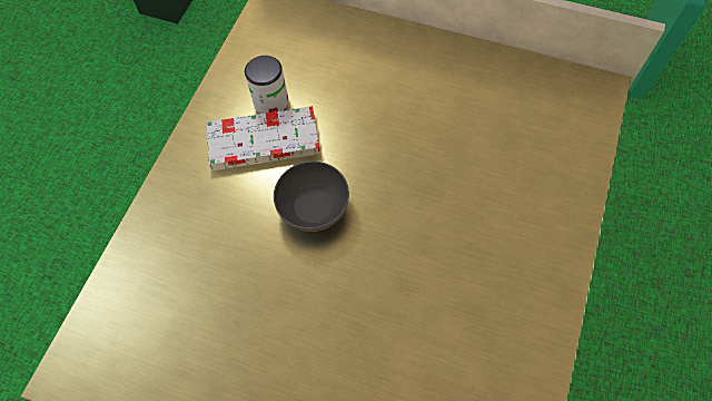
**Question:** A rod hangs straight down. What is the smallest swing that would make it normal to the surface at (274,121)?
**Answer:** Around 0°.

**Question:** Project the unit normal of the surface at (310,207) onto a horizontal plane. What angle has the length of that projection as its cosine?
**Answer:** Around 90°.

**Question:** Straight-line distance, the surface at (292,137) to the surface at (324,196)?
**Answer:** Around 5 inches.

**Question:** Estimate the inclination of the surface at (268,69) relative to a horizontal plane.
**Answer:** Around 0°.

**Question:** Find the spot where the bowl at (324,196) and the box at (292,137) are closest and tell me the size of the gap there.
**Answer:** Around 2 inches.

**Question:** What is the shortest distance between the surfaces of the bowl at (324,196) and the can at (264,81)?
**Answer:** Around 6 inches.

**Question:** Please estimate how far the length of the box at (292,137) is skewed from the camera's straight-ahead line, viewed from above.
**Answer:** Around 83°.

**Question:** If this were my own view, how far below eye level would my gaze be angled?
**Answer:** Around 64°.

